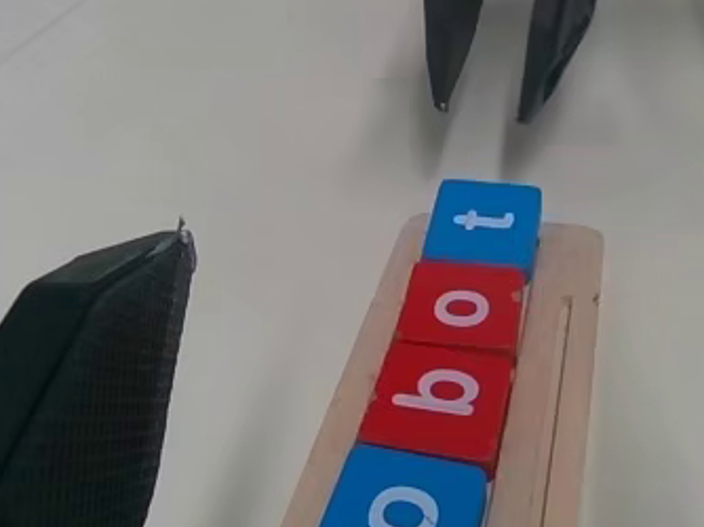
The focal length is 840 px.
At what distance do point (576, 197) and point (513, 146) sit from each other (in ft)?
0.116

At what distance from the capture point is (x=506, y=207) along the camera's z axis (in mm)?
210

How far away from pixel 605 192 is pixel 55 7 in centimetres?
32.1

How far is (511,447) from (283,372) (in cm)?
7.6

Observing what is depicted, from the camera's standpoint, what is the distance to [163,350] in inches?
3.73

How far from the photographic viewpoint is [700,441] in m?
0.181

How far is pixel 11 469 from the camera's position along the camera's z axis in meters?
0.064

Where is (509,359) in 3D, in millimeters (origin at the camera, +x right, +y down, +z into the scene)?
(32, 19, 167)

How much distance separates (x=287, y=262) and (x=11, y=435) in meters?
0.183

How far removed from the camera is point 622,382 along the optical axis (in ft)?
0.649

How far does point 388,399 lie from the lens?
16.4 cm

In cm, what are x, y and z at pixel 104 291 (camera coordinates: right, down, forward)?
(-2.3, 0.3, 7.9)

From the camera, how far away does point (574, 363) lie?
165 mm

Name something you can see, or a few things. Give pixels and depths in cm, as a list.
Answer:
- wooden tray (572, 367): 16.5 cm

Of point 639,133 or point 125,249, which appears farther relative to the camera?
point 639,133

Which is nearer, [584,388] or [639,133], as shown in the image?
[584,388]

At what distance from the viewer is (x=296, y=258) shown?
24.8cm
